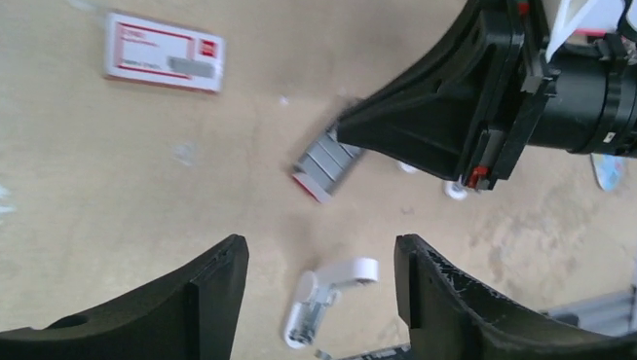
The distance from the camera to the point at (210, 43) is 0.28 m.
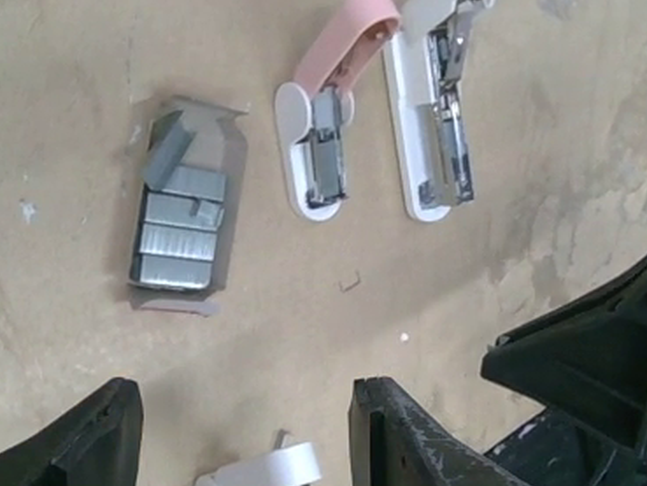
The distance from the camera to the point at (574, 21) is 0.48 m.
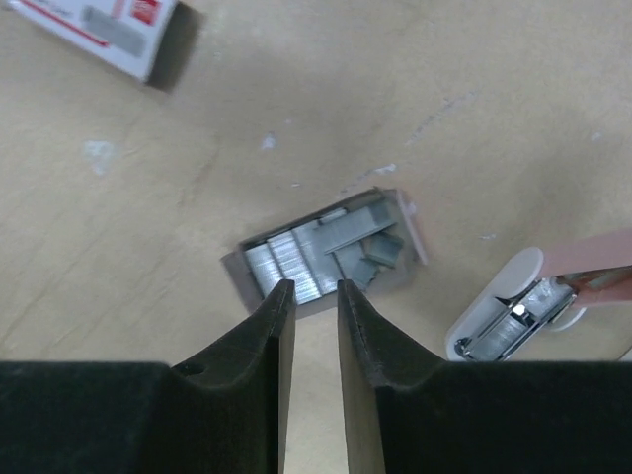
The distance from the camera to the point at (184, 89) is 0.20 m.
